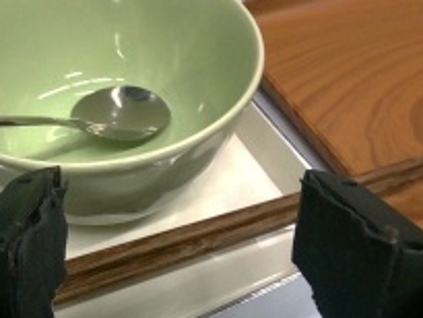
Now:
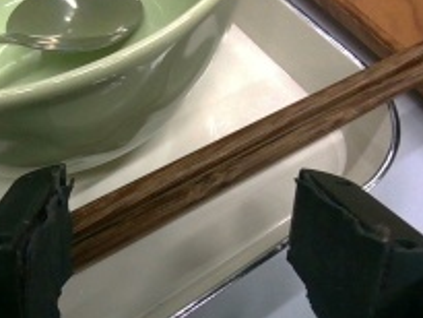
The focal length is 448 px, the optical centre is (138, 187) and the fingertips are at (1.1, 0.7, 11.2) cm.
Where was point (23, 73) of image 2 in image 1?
[74, 147]
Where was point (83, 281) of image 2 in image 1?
[90, 308]
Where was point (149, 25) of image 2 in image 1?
[173, 129]
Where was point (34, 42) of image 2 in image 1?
[87, 127]
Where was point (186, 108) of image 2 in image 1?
[191, 192]
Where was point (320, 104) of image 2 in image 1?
[286, 204]
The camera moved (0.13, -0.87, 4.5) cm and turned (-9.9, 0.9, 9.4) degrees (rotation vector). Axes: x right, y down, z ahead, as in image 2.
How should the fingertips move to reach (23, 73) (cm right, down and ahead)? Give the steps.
Match in image 1: (74, 147)
Lens distortion: small
Without the rotation = (74, 147) rotated by (9.9, -0.9, -9.4) degrees = (53, 79)
Shift in x = 53 − 23 = 30 px
Pixels from centre = 53 − 138 = -85 px
Depth = (focal length × move right − pixels from centre × move ahead) ÷ shift = (448 × 0.13 − (-85) × 4.5) ÷ 30 = (58.24 − (-382.5)) ÷ 30 = 440.74 ÷ 30 = 14.7 cm
Right of the camera = (x − centre x) × depth ÷ focal length = (23 − 138) × 14.7 ÷ 448 = -3.8 cm
Down from the camera = (y − centre y) × depth ÷ focal length = (73 − 187) × 14.7 ÷ 448 = -3.7 cm
Offset = (right, down, depth) − fingertips = (-3.8, -3.7, 14.7) − (1.1, 0.7, 11.2) = (-4.9, -4.4, 3.5) cm
If I closed now, would that point be between the fingertips? no
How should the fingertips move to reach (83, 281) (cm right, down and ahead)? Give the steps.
Match in image 1: (90, 308)
Lens distortion: small
Without the rotation = (90, 308) rotated by (9.9, -0.9, -9.4) degrees = (98, 235)
Shift in y = 235 − 281 = -46 px
Pixels from centre = 235 − 187 = 48 px
Depth = (focal length × move down − pixels from centre × move ahead) ÷ shift = (448 × (-0.87) − 48 × 4.5) ÷ (-46) = (-389.76 − 216) ÷ (-46) = -605.76 ÷ (-46) = 13.2 cm
Right of the camera = (x − centre x) × depth ÷ focal length = (83 − 138) × 13.2 ÷ 448 = -1.6 cm
Down from the camera = (y − centre y) × depth ÷ focal length = (281 − 187) × 13.2 ÷ 448 = 2.8 cm
Offset = (right, down, depth) − fingertips = (-1.6, 2.8, 13.2) − (1.1, 0.7, 11.2) = (-2.7, 2.1, 2.0) cm
If I closed now, would that point be between the fingertips? no
